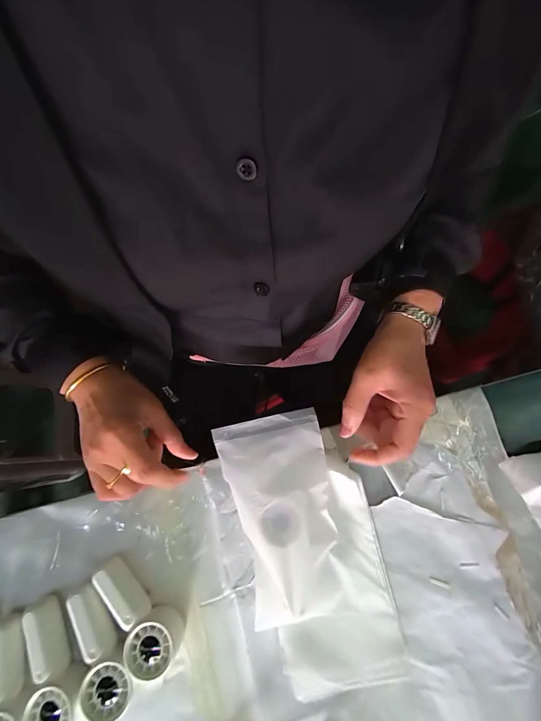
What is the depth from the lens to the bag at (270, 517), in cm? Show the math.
Edges: (263, 418), (307, 616)
Actual size parallel to the image plane ≈ 20.8 cm
Size in the image = √((307 - 263)² + (616 - 418)²) = 203 px
Focal length ≈ 310 px
Depth = focal length · actual size / size in the image = 310 · 20.8 / 203 = 31.8 cm
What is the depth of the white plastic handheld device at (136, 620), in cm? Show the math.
Edges: (115, 557), (162, 675)
Actual size parallel to the image plane ≈ 12.5 cm
Size in the image = √((162 - 115)² + (675 - 557)²) = 127 px
Depth = focal length · actual size / size in the image = 310 · 12.5 / 127 = 30.5 cm
